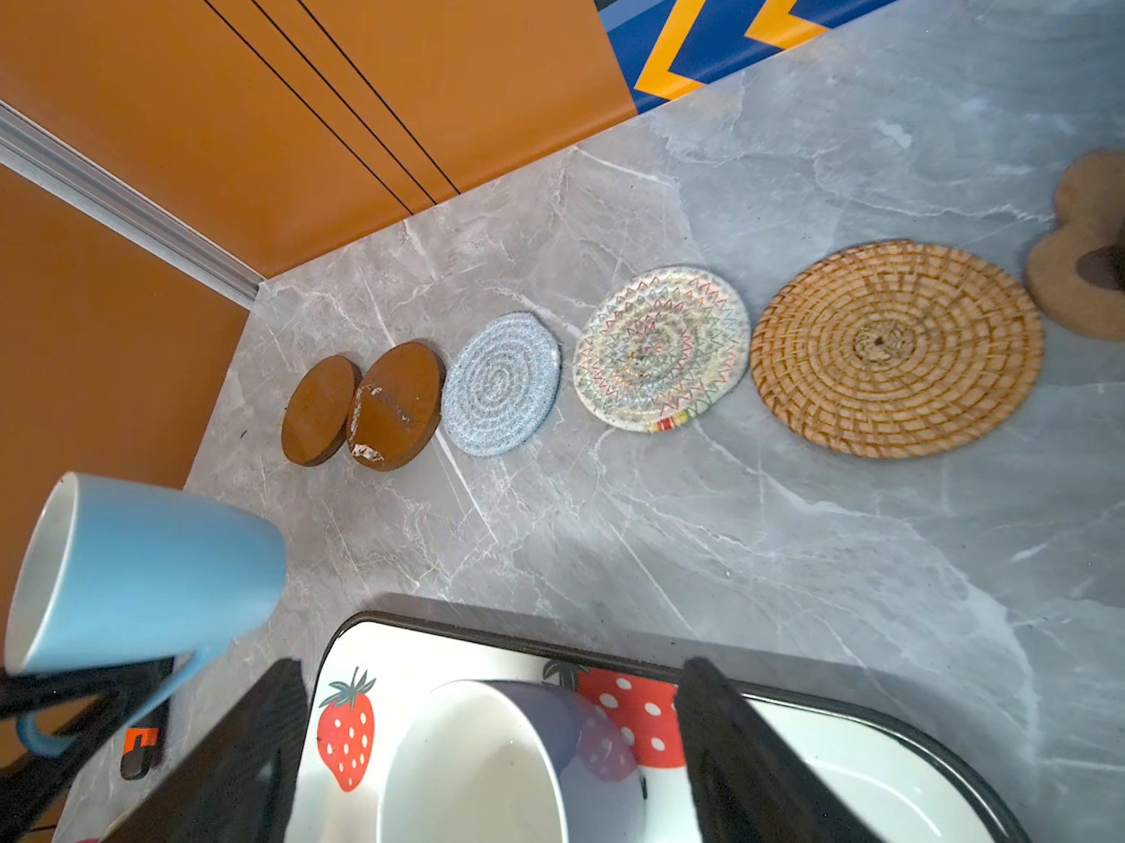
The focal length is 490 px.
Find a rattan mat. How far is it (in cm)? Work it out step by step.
Pixel: (896, 346)
Edge pixels: (889, 240), (905, 457)
Span in the image = √((905 - 889)² + (457 - 240)²) = 218 px
Real span ≈ 10.6 cm
Depth = focal length × real span / span in the image = 490 × 10.6 / 218 = 23.8 cm
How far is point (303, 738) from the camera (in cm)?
9.4
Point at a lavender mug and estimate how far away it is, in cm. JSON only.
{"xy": [473, 774], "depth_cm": 23.3}
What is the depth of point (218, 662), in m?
0.44
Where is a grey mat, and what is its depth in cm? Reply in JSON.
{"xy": [500, 385], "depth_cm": 35.9}
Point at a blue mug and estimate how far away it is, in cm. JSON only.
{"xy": [152, 572], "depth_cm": 22.7}
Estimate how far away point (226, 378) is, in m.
0.66
